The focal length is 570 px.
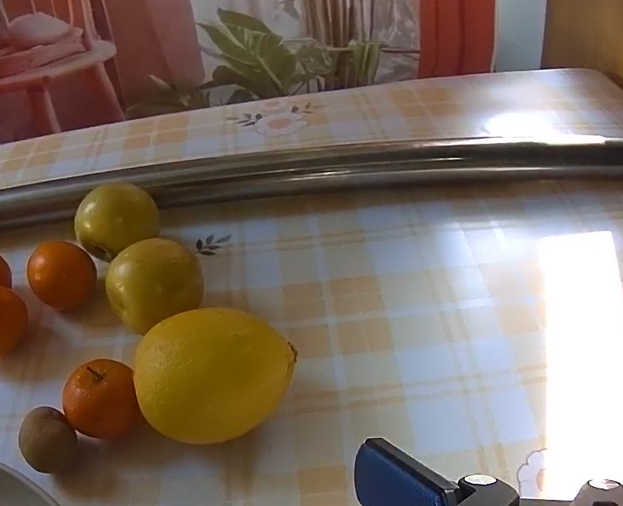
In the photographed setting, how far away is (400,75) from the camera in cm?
71.6

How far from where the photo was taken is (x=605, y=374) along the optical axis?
24.6 cm

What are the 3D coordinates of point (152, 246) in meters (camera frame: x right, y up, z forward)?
(-0.073, 0.003, 0.258)

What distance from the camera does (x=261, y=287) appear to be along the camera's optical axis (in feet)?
0.973

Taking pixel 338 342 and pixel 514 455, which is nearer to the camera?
pixel 514 455

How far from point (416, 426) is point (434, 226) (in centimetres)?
12.9

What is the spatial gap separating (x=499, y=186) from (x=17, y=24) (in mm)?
626

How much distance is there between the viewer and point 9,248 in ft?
1.071

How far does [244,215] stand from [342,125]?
12.1cm

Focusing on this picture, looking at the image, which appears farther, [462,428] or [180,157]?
[180,157]

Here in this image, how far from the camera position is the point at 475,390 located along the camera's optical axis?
0.802 feet

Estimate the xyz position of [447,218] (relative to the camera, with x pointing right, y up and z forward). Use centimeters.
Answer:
(8.0, 2.1, 32.9)

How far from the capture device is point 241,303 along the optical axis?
0.288 metres

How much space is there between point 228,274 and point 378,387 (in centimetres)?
10.5

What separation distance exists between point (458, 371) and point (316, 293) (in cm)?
8.2

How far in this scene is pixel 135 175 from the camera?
0.330m

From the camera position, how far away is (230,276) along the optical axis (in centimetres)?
30.3

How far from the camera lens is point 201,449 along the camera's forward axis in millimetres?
227

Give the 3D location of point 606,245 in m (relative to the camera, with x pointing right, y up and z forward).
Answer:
(0.178, 0.008, 0.310)

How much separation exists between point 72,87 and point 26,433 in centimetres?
62.2

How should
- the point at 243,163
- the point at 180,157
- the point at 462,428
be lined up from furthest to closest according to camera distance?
1. the point at 180,157
2. the point at 243,163
3. the point at 462,428

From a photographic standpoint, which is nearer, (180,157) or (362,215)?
(362,215)

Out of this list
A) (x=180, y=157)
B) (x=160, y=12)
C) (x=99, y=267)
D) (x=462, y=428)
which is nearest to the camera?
(x=462, y=428)
